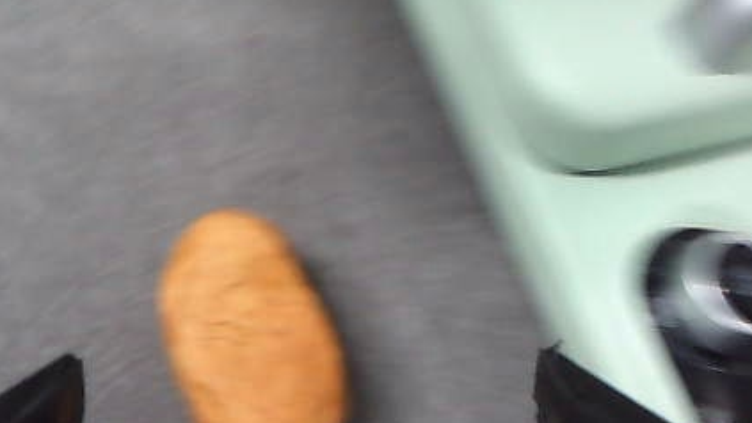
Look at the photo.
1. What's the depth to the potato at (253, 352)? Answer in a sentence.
Its depth is about 24.4 centimetres.
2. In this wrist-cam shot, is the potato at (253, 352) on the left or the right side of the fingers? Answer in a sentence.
The answer is left.
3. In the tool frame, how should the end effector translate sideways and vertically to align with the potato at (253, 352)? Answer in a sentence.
Go 1.8 centimetres to the left and 6.3 centimetres down.
